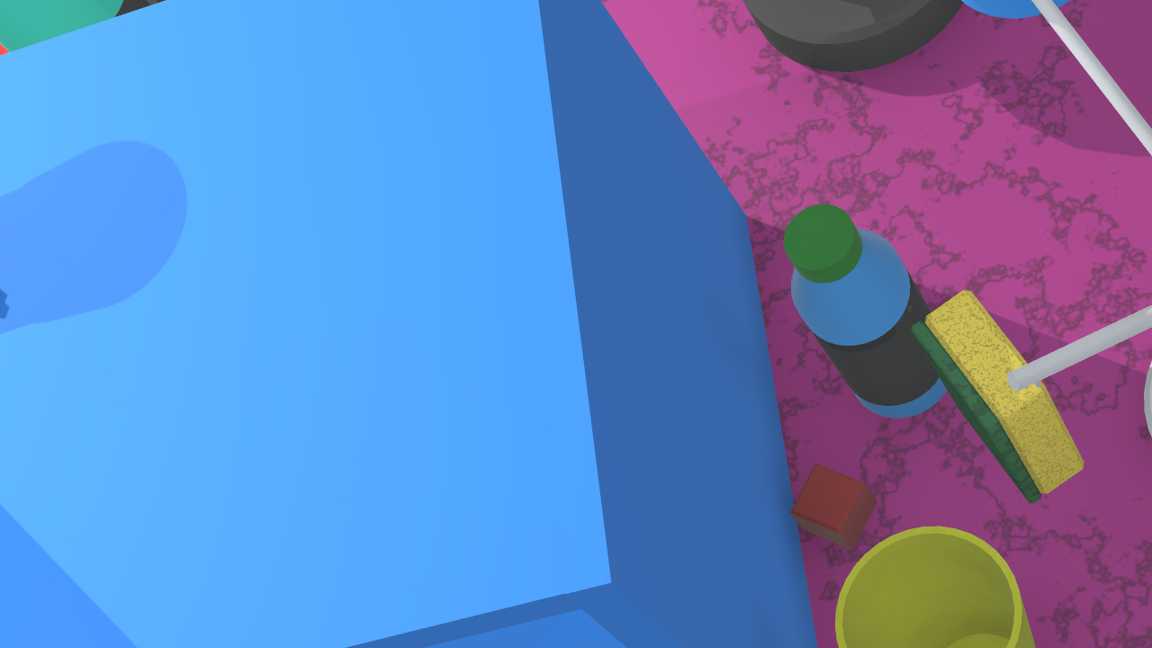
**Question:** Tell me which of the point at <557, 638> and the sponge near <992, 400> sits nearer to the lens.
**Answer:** The sponge near <992, 400>

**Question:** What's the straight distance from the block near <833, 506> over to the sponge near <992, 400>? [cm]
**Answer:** ~15.8 cm

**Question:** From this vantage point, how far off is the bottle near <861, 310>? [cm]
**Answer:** ~102.6 cm

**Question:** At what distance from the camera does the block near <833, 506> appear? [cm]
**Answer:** ~108.2 cm

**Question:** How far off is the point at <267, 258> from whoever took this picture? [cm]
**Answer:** ~91.9 cm

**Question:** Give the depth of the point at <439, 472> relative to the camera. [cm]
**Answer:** ~85.4 cm

